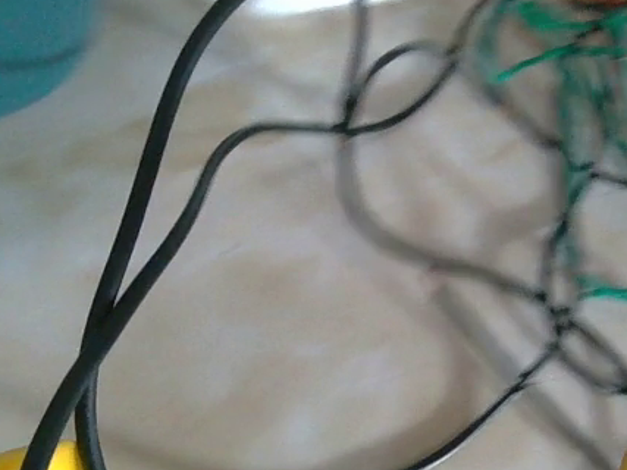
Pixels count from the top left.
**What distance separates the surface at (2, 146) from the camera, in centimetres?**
Maybe 16.2 cm.

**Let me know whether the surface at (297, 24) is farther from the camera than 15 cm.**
yes

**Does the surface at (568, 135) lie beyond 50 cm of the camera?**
no

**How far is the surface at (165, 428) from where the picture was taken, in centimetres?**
Maybe 14.7 cm.

